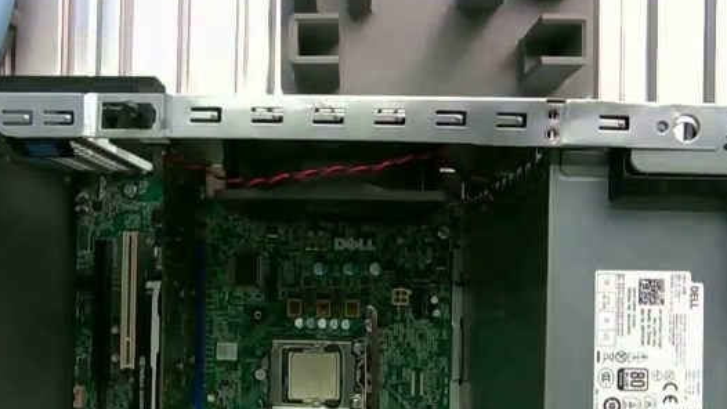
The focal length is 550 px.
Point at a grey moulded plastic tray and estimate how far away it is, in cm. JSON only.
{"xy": [404, 17], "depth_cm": 36.0}
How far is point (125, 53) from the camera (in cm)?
36.6
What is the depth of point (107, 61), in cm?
36.6
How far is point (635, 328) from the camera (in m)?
0.210
